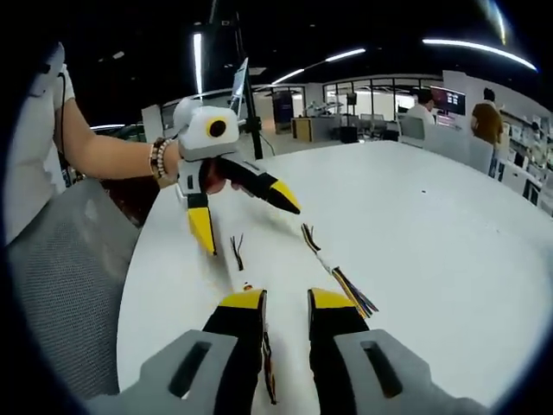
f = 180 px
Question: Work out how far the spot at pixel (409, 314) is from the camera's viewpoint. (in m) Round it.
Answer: 0.12 metres

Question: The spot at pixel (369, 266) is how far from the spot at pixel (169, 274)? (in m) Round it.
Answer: 0.25 metres

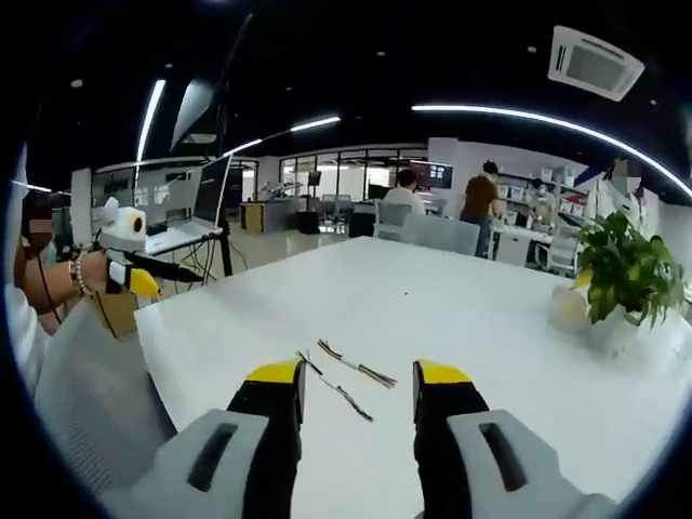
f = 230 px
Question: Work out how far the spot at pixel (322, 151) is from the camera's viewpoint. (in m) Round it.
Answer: 5.76 metres

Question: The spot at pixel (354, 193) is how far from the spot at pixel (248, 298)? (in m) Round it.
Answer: 5.81 metres

